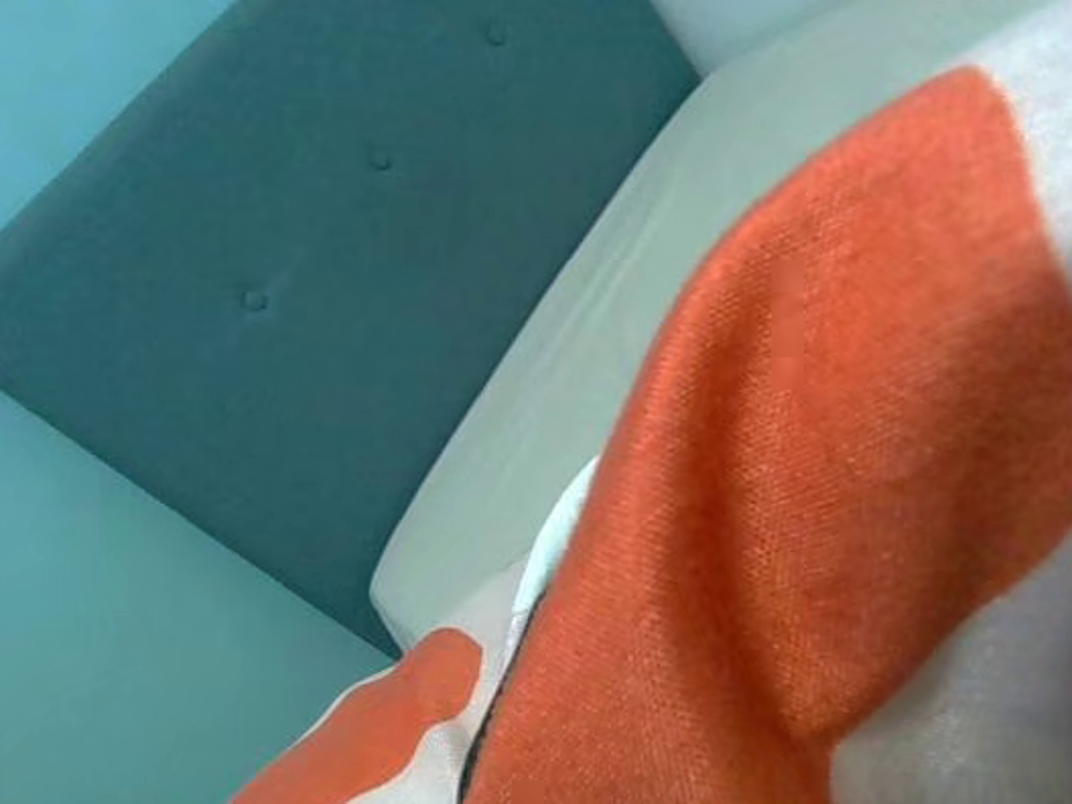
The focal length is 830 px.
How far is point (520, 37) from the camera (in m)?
1.035
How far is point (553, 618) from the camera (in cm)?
6.4
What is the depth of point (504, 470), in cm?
89.2
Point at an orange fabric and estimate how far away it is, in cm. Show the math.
Position in the image: (861, 435)
Opposite edges: (627, 406), (961, 622)
Apparent size = sqrt((961 - 627)**2 + (622 - 406)**2) = 398 px
True size ~ 3.0 cm
Depth = focal length * true size / apparent size = 830 * 3.0 / 398 = 6.3 cm
